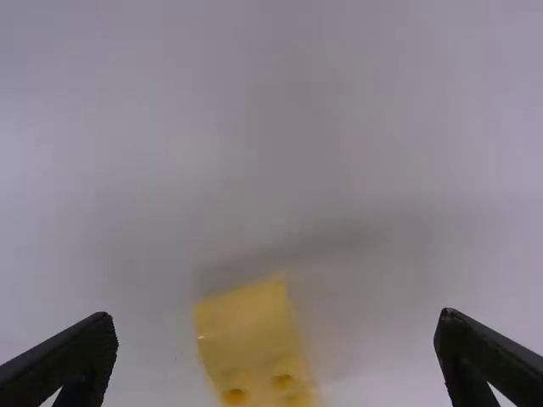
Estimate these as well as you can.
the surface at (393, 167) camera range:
0.105 m
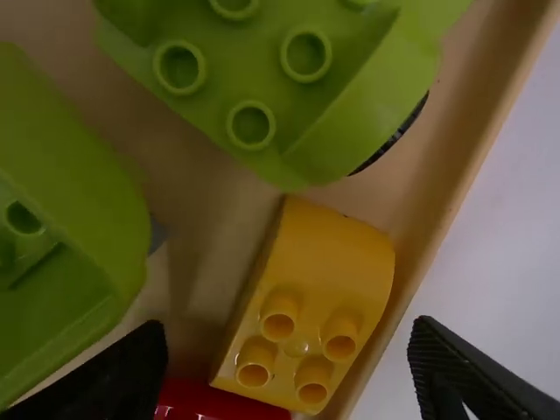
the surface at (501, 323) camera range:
0.112 m
